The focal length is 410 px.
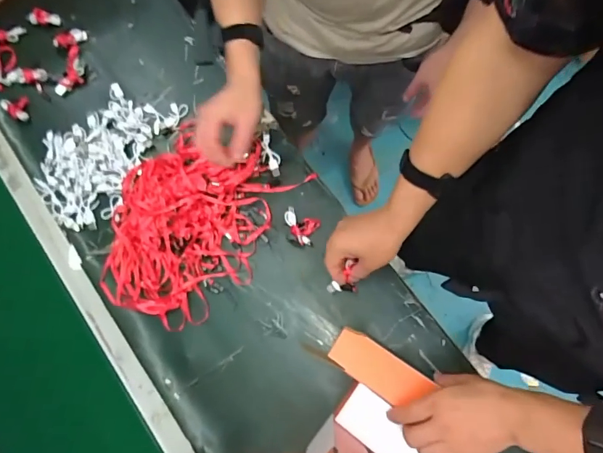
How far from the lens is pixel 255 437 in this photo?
62.8cm

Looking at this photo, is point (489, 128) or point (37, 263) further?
point (37, 263)

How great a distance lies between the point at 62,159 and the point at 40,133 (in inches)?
3.63

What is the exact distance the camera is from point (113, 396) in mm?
719

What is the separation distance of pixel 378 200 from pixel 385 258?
0.963m

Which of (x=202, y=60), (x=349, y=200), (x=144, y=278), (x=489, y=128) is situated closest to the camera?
(x=489, y=128)

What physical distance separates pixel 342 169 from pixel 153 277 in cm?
104.7

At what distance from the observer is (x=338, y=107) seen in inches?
49.72

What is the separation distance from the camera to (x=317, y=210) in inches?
27.11

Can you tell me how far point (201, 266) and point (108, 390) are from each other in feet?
0.938

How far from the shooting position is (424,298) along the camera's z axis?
54.88 inches

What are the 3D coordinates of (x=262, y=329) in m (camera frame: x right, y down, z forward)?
(-0.061, 0.162, 0.653)

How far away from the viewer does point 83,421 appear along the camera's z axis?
0.685m

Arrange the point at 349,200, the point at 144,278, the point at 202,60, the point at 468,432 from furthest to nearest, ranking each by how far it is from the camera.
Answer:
the point at 349,200 → the point at 144,278 → the point at 202,60 → the point at 468,432

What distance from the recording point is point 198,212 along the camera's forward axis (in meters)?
0.668

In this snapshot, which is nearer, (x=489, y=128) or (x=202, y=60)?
(x=489, y=128)

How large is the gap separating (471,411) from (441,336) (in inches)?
6.27

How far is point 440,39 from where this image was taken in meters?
0.683

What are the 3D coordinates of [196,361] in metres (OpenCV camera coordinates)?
(-0.162, 0.208, 0.641)

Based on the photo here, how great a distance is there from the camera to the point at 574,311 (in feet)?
1.138

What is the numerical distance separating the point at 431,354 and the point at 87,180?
62.5cm

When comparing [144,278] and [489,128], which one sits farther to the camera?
[144,278]

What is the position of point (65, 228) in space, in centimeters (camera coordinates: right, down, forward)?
(-39.6, 0.4, 69.5)
